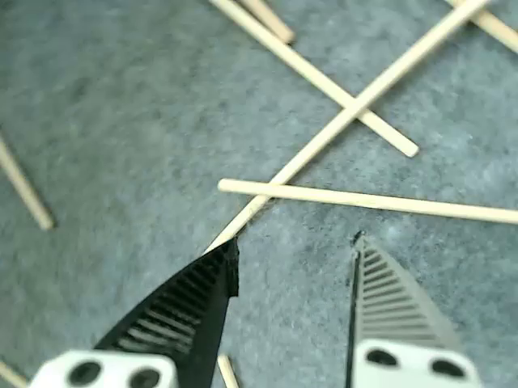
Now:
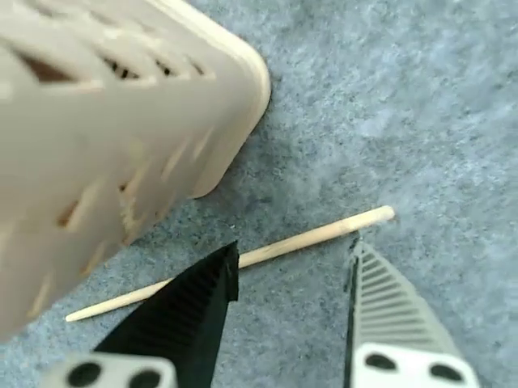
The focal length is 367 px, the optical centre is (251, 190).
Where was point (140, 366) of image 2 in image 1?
on the gripper
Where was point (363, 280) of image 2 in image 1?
on the gripper
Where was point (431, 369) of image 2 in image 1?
on the gripper
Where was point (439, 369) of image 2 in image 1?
on the gripper
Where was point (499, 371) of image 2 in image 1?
out of view
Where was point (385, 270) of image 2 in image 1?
on the gripper
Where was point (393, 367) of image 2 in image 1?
on the gripper
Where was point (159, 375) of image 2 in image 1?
on the gripper
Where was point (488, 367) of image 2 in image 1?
out of view
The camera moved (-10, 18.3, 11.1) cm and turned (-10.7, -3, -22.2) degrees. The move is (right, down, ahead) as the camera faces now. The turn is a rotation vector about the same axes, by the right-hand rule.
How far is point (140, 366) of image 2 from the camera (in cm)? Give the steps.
In image 1: it moves with the camera, so can't triangulate
Depth ≈ 7.3 cm
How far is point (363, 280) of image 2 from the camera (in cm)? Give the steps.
In image 1: it moves with the camera, so can't triangulate
Depth ≈ 10.4 cm
